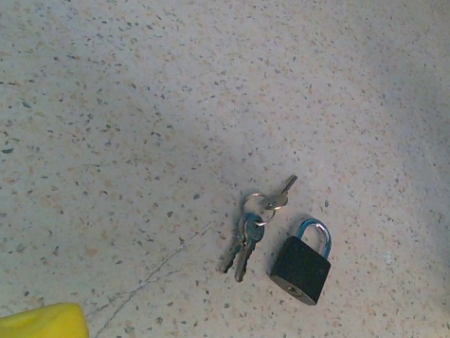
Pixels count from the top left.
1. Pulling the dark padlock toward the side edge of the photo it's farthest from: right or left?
left
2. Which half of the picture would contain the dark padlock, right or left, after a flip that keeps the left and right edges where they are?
right
